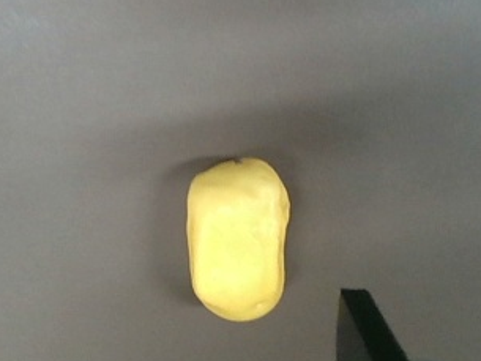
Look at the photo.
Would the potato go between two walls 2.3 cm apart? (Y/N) N
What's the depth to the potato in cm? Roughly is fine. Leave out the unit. 30
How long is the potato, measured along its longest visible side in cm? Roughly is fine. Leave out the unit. 9
